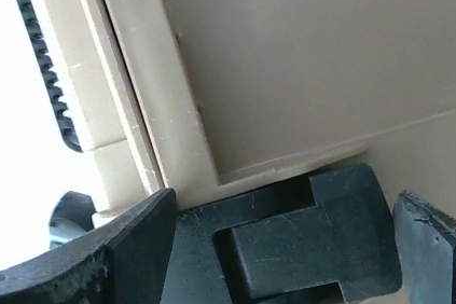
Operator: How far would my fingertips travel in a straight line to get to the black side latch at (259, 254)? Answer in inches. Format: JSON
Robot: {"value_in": 0.9}
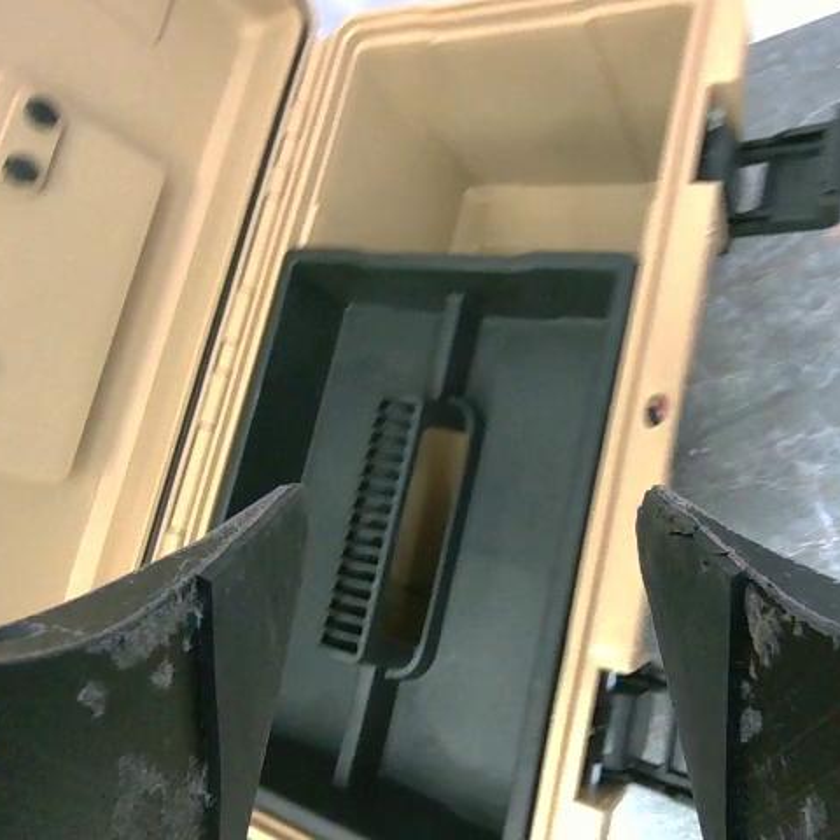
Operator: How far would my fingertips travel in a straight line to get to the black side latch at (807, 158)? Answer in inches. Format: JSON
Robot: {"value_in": 10.3}
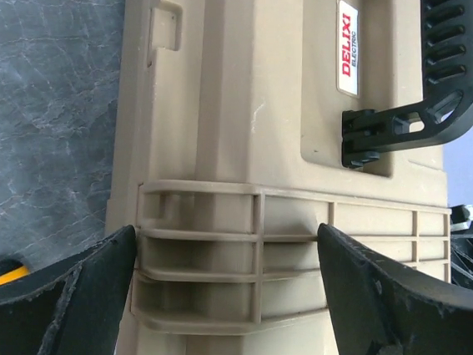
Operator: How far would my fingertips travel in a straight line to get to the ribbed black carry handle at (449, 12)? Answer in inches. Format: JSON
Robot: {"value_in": 6.6}
